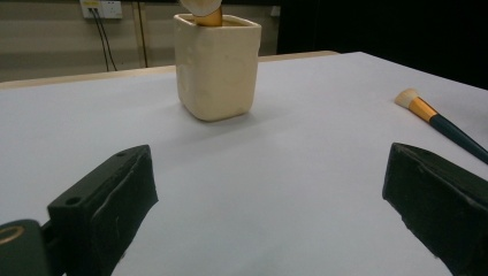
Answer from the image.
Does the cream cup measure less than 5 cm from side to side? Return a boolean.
False
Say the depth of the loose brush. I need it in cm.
33.2
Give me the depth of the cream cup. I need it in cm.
26.1
